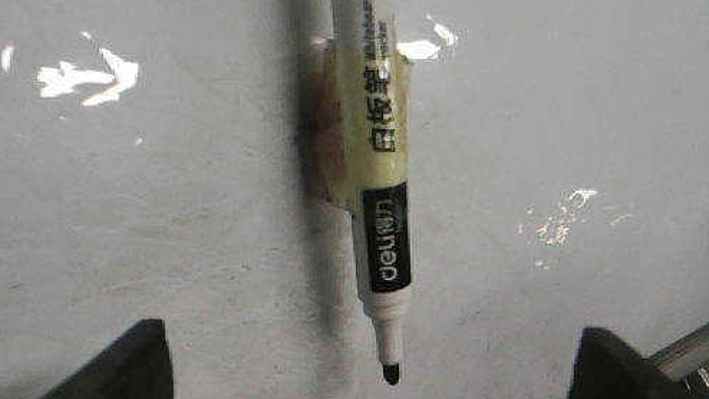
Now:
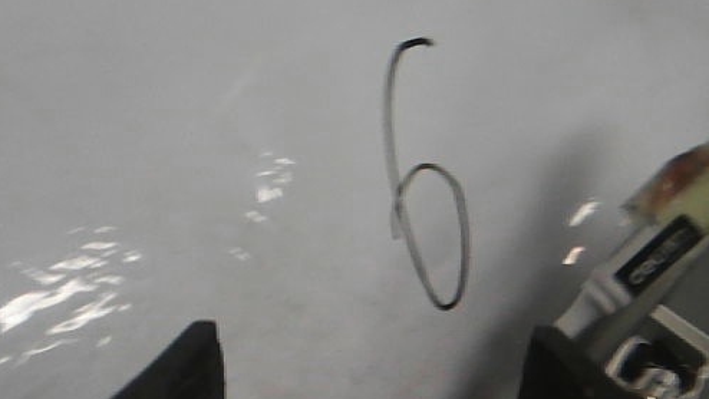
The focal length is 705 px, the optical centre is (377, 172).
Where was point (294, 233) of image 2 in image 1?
[457, 149]
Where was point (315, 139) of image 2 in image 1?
[511, 56]
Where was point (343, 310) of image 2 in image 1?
[469, 246]
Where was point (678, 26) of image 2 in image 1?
out of view
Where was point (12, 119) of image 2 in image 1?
out of view
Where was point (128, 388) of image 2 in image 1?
on the gripper
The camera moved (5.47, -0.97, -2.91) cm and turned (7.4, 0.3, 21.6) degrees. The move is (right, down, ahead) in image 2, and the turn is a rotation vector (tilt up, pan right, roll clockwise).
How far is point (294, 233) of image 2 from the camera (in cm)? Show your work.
Same point in image 1: (457, 149)
Lens distortion: small
With the camera's turn undone = (457, 149) rotated by (-7.4, -0.3, -21.6) degrees = (456, 211)
Disparity in x = 456 − 294 = 162 px
Pixels from centre = 456 − 377 = 79 px
Depth = (focal length × move right − pixels from centre × move ahead) ÷ disparity = (705 × 5.47 − 79 × (-2.91)) ÷ 162 = (3856.35 − (-229.89)) ÷ 162 = 4086.24 ÷ 162 = 25.2 cm
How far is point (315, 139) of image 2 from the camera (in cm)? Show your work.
Same point in image 1: (511, 56)
Lens distortion: small
With the camera's turn undone = (511, 56) rotated by (-7.4, -0.3, -21.6) degrees = (471, 106)
Disparity in x = 471 − 315 = 156 px
Pixels from centre = 471 − 377 = 94 px
Depth = (focal length × move right − pixels from centre × move ahead) ÷ disparity = (705 × 5.47 − 94 × (-2.91)) ÷ 156 = (3856.35 − (-273.54)) ÷ 156 = 4129.89 ÷ 156 = 26.5 cm
